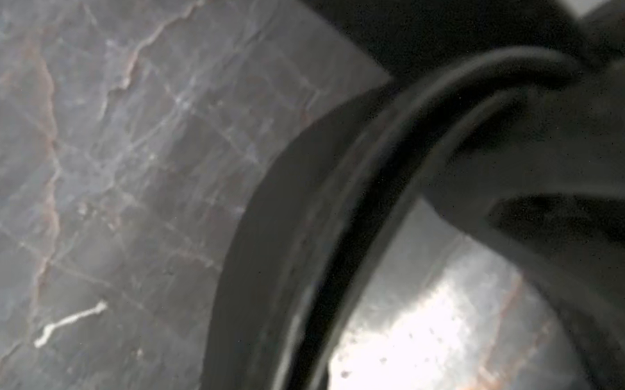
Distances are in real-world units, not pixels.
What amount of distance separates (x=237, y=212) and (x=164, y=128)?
2.2 cm

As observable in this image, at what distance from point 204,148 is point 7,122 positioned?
1.51 inches

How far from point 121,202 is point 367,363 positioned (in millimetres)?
61

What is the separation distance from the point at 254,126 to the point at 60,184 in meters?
0.040

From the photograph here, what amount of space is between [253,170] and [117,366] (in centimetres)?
4.7

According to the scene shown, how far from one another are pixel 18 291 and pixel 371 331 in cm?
7.3

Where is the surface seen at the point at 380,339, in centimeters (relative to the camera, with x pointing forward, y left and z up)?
(10.4, -1.4, -3.0)

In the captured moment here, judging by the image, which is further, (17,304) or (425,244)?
(425,244)

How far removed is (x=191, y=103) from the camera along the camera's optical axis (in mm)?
92

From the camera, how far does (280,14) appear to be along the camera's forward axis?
9.7cm

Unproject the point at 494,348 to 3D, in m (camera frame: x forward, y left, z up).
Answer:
(0.112, -0.039, -0.032)

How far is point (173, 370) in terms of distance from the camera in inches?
3.56

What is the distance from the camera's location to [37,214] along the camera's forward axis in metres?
0.083

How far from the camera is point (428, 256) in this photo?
0.107 m

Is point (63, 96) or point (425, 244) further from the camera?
point (425, 244)

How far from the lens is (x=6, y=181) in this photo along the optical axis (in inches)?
3.20

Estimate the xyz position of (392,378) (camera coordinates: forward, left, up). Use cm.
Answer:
(10.5, -1.6, -3.8)

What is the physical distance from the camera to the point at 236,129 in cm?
9.5

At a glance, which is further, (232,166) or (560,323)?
(560,323)

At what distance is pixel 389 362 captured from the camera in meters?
0.105

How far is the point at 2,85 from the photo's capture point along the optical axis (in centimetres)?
8.1
